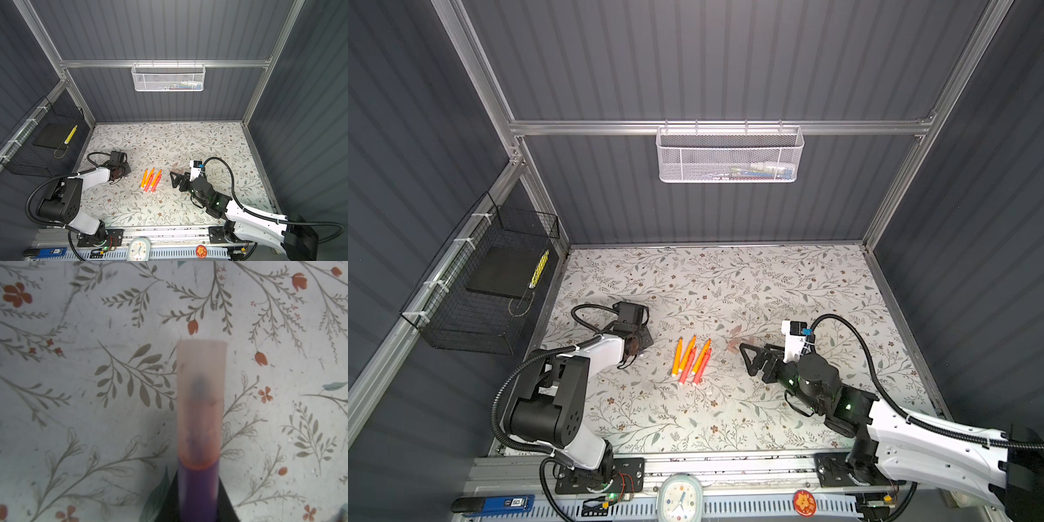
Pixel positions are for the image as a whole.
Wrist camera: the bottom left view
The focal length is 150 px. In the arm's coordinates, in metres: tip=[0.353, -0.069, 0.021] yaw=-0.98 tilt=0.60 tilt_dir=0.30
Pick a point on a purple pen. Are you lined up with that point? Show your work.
Purple pen: at (198, 486)
Going straight down, the gripper lands at: (194, 470)
Offset right in the image ≈ -0.003 m
Offset up in the image ≈ 0.002 m
Image right, in the arm's axes = (cos(yaw), sin(yaw)) = (cos(-0.98), sin(-0.98)) = (0.557, -0.830)
Image up, in the arm's axes = (-sin(yaw), cos(yaw)) = (0.830, 0.557)
Move = offset right · image right + offset up · image up = -0.003 · (0.557, -0.830) + 0.002 · (0.830, 0.557) = (0.000, 0.004) m
Goal = tip + move = (0.353, -0.069) + (0.000, 0.004) = (0.353, -0.065) m
Distance to move = √(0.000² + 0.004²) = 0.004 m
Lined up (within 0.02 m)? 0.004 < 0.02, so yes
